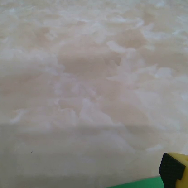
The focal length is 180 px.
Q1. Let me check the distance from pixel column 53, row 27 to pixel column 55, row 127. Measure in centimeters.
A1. around 14.4 cm

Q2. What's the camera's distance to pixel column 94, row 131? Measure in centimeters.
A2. around 15.3 cm

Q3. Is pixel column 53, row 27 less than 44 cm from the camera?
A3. yes

